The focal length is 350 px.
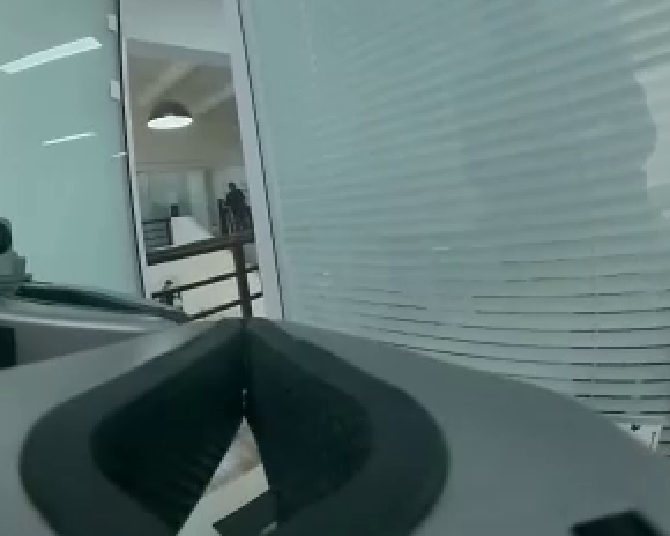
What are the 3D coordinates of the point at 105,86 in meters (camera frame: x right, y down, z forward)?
(-0.965, -0.720, 1.115)

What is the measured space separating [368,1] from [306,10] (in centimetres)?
13.7

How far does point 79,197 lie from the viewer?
1124 mm

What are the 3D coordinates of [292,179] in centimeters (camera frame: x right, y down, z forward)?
(-7.8, -16.6, 65.1)

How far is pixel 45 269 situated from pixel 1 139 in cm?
52.5

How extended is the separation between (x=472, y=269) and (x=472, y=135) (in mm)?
180

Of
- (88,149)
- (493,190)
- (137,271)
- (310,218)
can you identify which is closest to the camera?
(493,190)

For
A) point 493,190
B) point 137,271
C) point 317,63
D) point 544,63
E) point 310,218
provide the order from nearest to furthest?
point 544,63 < point 493,190 < point 317,63 < point 310,218 < point 137,271

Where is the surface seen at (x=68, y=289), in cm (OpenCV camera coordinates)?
(-13.5, 2.1, 15.4)

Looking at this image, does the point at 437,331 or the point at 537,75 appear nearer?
the point at 537,75

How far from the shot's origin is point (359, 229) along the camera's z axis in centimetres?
59.5

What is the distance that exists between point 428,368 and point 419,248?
1.524ft

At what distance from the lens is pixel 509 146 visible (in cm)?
42.0

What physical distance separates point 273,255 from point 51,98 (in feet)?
3.766

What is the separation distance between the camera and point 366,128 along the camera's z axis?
0.528 metres

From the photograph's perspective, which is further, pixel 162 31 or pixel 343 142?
pixel 162 31

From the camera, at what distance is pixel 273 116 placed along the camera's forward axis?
24.96 inches

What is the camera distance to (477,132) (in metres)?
0.436

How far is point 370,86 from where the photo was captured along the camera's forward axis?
0.498 meters

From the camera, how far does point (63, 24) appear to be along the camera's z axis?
902 millimetres

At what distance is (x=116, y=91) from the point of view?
1159 millimetres

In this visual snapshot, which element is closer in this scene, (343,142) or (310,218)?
(343,142)

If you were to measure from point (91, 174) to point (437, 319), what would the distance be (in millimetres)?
1327
